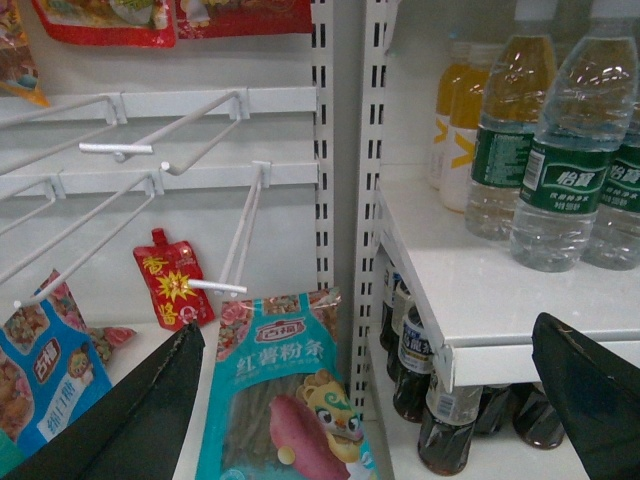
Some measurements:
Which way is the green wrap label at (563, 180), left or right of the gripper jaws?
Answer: Looks like right.
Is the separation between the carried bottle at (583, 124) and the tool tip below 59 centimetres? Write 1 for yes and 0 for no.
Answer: 1
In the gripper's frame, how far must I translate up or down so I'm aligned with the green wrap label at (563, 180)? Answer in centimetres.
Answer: It's 4.7 centimetres down.
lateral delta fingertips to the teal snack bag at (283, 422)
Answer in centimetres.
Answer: That's 5.8 centimetres to the left.
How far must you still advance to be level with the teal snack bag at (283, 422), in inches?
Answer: Approximately 8.6 inches.
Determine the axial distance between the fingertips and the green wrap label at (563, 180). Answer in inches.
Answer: Something like 9.4 inches.
